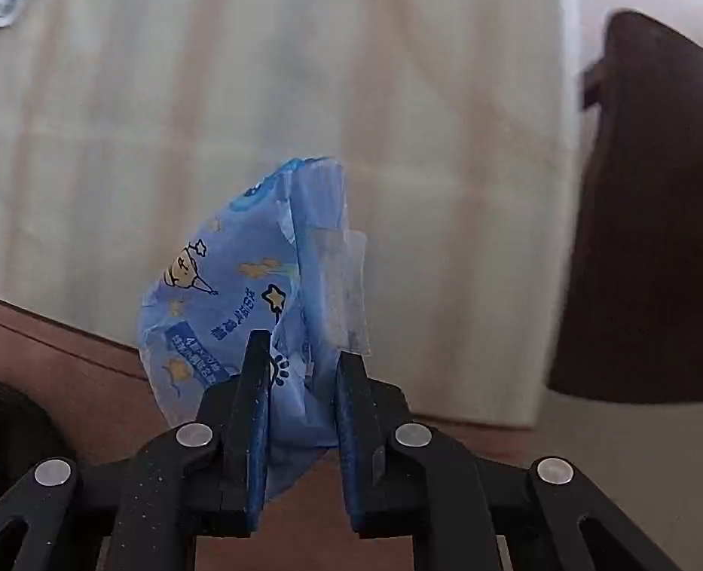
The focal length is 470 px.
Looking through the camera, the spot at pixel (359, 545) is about 6.3 inches away.
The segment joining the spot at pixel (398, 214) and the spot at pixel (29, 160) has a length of 6.1 inches.
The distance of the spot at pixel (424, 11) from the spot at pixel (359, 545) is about 7.9 inches.
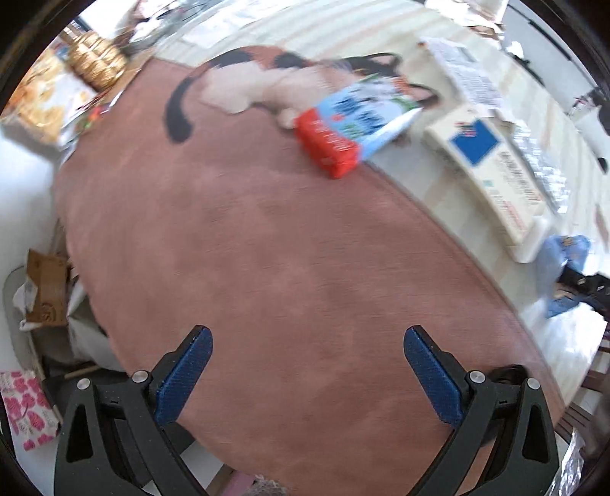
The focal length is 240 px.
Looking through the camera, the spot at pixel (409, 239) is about 6.2 inches away.
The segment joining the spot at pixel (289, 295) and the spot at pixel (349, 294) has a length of 1.7 inches.
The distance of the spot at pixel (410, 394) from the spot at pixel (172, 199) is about 10.3 inches.
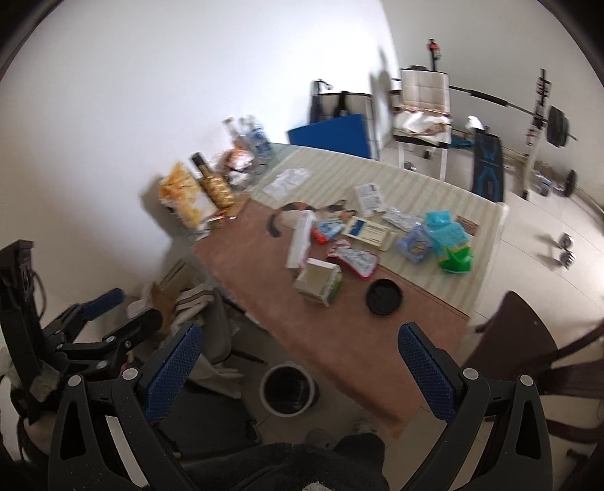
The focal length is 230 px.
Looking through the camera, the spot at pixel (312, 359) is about 19.5 inches away.
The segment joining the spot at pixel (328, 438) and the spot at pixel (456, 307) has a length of 36.1 inches.
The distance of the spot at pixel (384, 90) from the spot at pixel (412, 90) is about 17.2 inches.
